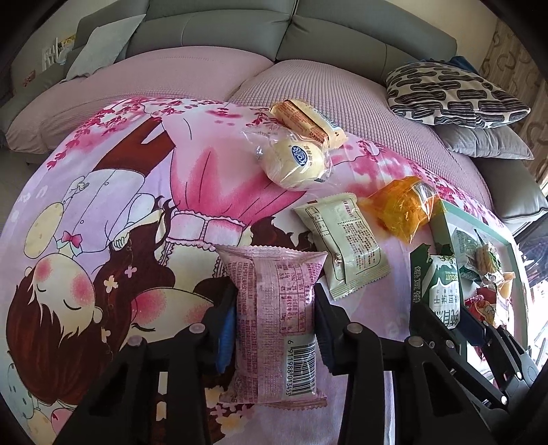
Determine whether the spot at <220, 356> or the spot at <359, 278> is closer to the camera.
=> spot at <220, 356>
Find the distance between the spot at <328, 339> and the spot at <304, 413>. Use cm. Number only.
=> 8.2
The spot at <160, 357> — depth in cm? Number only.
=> 6.3
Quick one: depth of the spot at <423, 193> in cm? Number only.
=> 16.9
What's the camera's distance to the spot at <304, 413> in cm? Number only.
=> 10.3
